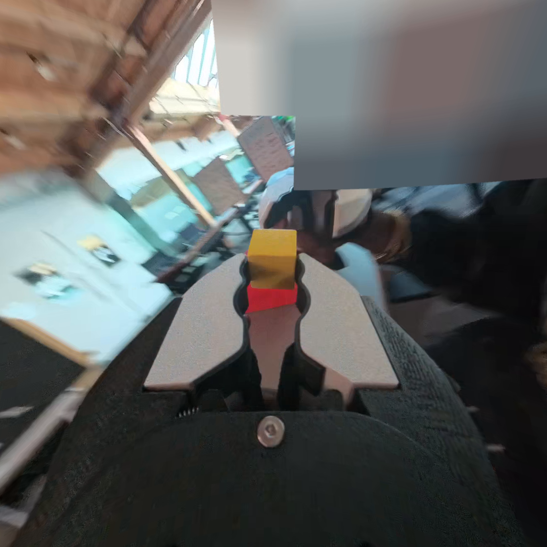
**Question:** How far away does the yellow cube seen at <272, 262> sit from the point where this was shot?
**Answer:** about 0.118 metres

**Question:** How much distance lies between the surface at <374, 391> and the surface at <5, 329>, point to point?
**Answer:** about 0.721 metres

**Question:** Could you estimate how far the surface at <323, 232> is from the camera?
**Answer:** about 0.235 metres

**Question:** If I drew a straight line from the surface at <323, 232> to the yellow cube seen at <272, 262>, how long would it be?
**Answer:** about 0.133 metres

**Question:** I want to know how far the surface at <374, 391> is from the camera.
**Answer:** about 0.061 metres

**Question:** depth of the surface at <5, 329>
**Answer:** about 0.477 metres

